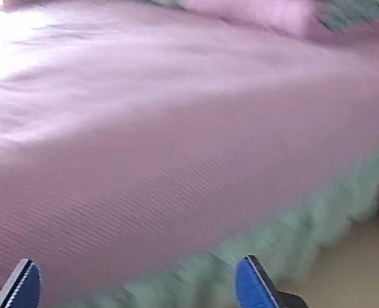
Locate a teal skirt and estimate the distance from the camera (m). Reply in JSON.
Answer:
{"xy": [220, 263], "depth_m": 0.472}

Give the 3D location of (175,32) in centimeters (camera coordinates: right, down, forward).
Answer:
(-3.1, -32.1, 87.3)

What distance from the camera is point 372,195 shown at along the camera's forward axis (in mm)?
803

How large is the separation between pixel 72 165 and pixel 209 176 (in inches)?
6.20

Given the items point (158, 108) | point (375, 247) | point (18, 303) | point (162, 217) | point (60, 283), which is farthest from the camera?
point (375, 247)

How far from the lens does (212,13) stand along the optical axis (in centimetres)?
107.3

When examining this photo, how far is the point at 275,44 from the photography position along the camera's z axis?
0.781 meters

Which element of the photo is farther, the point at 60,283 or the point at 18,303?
the point at 60,283

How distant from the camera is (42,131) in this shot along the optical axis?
0.380 metres

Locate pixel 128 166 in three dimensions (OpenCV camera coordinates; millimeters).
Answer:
(-64, 14, 360)

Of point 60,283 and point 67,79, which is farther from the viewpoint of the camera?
point 67,79

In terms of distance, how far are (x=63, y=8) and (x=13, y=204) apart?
1.335 meters

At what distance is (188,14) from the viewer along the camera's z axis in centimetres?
113.5

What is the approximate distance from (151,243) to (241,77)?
0.329 meters

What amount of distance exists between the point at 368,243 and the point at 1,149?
1013 mm

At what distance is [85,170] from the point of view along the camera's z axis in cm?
34.0

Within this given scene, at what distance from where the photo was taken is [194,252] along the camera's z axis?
0.442 m

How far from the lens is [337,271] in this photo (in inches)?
33.54
